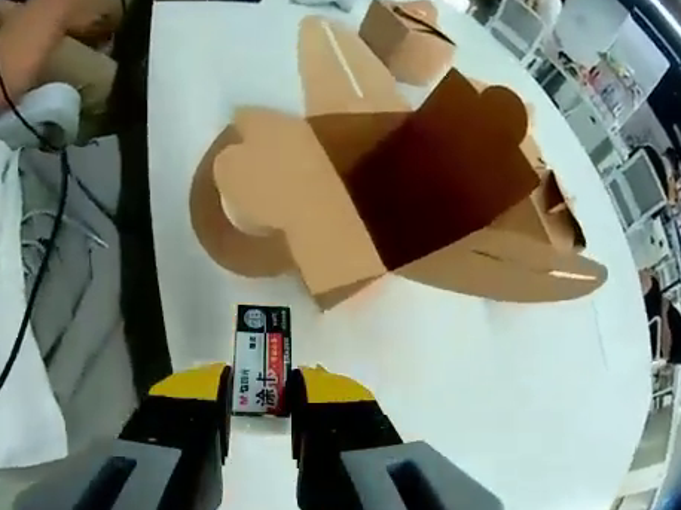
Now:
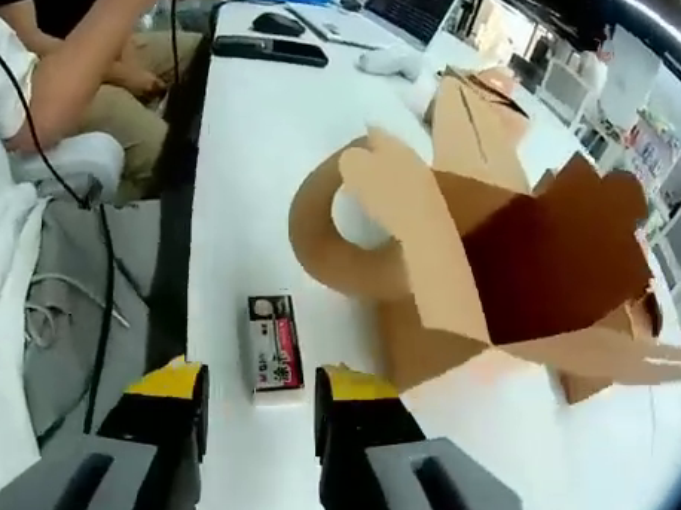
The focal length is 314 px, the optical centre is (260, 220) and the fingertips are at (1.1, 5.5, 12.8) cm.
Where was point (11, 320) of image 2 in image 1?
[10, 261]
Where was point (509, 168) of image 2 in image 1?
[386, 96]
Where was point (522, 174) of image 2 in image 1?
[401, 99]
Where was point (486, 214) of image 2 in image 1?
[372, 142]
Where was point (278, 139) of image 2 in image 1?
[215, 72]
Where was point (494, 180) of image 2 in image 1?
[373, 109]
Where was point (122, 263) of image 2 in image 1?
[91, 193]
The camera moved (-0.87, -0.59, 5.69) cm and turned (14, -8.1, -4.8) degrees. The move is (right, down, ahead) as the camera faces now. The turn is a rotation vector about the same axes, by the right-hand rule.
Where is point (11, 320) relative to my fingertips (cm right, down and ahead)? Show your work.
Match in image 1: (10, 261)
Lens distortion: noticeable, but triangulation still works here
Without the rotation = (10, 261) rotated by (-14, 8.1, 4.8) degrees = (60, 316)
Shift in x = 60 - 11 = 49 px
Pixels from centre = 60 - 260 = -200 px
Depth = (focal length * move right - pixels from centre * move ahead) / shift = (314 * (-0.87) - (-200) * 5.69) / 49 = (-273.18 - (-1138)) / 49 = 864.82 / 49 = 17.6 cm
Right of the camera ≈ -19.3 cm
Down from the camera ≈ 7.8 cm
Offset = (right, down, depth) - fingertips = (-19.3, 7.8, 17.6) - (1.1, 5.5, 12.8) = (-20.4, 2.3, 4.8) cm
Would closing now pinch that exact spot? no
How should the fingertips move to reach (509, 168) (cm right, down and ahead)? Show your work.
Match in image 1: (386, 96)
Lens distortion: too large to triangulate
Depth by eye ≈ 15.0 cm
Right of the camera ≈ 15.6 cm
Down from the camera ≈ -3.3 cm
Offset = (right, down, depth) - fingertips = (15.6, -3.3, 15.0) - (1.1, 5.5, 12.8) = (14.5, -8.8, 2.2) cm
Would closing now pinch that exact spot? no
